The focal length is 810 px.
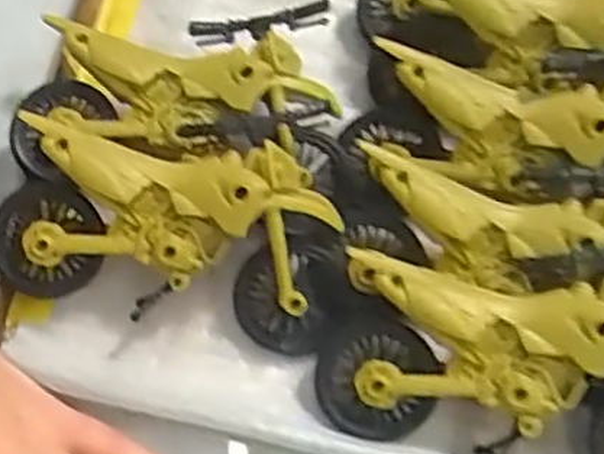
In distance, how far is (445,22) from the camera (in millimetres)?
302

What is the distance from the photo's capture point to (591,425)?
25.9 centimetres

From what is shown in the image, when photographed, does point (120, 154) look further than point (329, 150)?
No

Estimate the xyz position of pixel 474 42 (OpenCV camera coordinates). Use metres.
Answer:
(0.059, -0.065, 0.298)

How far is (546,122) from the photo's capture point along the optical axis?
281mm

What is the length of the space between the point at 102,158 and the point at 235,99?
2.07 inches

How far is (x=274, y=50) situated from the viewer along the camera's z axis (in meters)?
0.28

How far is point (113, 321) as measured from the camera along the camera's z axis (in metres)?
0.28

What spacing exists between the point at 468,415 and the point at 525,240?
5.9 centimetres

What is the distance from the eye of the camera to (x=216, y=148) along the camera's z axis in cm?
26.8

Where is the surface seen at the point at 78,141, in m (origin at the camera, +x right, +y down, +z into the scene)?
(-0.072, -0.028, 0.255)

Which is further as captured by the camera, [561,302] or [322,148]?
[322,148]

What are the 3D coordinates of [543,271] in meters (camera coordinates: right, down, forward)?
(0.075, 0.014, 0.269)

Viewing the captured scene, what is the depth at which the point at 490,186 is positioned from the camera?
289mm

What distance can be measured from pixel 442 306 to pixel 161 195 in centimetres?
9.5

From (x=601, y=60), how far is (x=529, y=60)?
2.3cm

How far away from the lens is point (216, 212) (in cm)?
25.8

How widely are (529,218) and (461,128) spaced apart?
0.122 feet

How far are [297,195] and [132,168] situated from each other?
0.05 meters

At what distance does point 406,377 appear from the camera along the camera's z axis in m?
0.26
